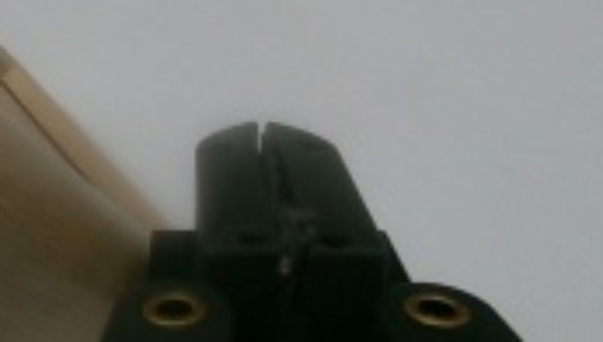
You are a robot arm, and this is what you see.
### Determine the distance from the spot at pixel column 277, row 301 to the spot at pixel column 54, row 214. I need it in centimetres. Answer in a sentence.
As the crow flies, the spot at pixel column 277, row 301 to the spot at pixel column 54, row 214 is 2.9 cm.

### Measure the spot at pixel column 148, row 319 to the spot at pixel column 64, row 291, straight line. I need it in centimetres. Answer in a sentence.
The straight-line distance between the spot at pixel column 148, row 319 and the spot at pixel column 64, row 291 is 0.8 cm.

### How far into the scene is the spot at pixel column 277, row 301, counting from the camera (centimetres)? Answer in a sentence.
From the viewpoint of this photo, the spot at pixel column 277, row 301 is 8.0 cm away.

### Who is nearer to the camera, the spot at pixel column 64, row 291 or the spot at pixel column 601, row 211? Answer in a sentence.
Between the spot at pixel column 64, row 291 and the spot at pixel column 601, row 211, the one more in the foreground is the spot at pixel column 64, row 291.

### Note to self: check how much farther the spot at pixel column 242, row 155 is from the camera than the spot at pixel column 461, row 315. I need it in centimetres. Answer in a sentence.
The difference in camera distance, the spot at pixel column 242, row 155 minus the spot at pixel column 461, row 315, is 2.6 cm.

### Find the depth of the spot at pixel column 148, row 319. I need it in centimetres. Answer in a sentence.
The scene depth at the spot at pixel column 148, row 319 is 6.9 cm.

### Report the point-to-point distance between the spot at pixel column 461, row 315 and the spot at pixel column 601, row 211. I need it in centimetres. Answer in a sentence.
The distance from the spot at pixel column 461, row 315 to the spot at pixel column 601, row 211 is 15.0 cm.

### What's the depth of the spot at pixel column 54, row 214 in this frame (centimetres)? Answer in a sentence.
The depth of the spot at pixel column 54, row 214 is 6.0 cm.

